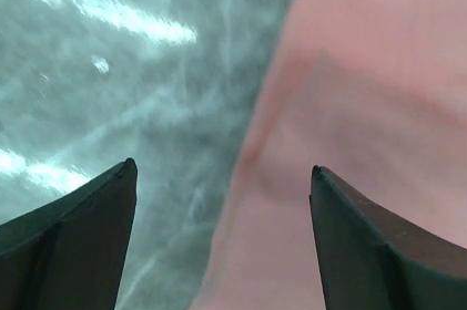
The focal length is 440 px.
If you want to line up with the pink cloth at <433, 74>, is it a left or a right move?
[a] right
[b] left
a
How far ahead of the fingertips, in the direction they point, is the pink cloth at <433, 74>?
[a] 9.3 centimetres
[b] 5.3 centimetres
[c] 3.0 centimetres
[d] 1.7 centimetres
a
